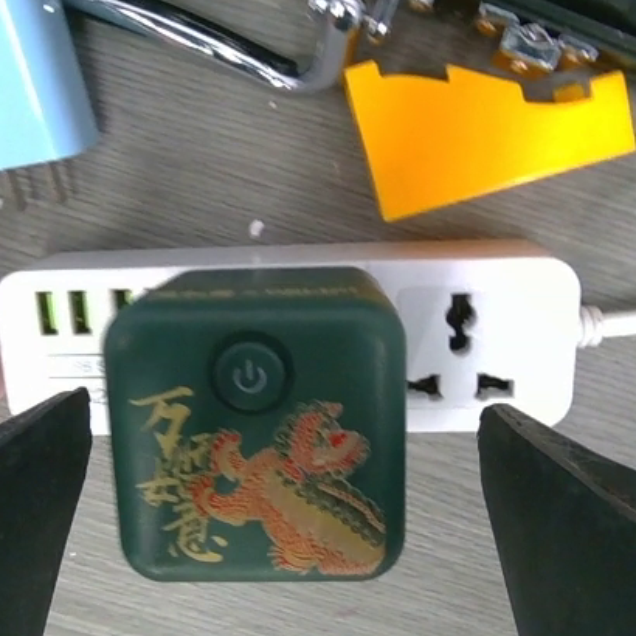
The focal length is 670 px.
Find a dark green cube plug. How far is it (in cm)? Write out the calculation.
Pixel: (252, 354)
Edges: (110, 425), (404, 425)
Span in the image = 404 − 110 = 294 px
Real span ≈ 5.4 cm
Depth = focal length × real span ÷ span in the image = 670 × 5.4 ÷ 294 = 12.3 cm
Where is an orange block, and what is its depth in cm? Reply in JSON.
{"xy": [463, 141], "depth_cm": 16.5}
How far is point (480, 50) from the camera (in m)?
0.187
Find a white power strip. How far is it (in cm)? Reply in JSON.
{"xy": [495, 279], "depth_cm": 17.5}
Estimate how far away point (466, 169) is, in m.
0.167
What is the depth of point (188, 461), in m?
0.124
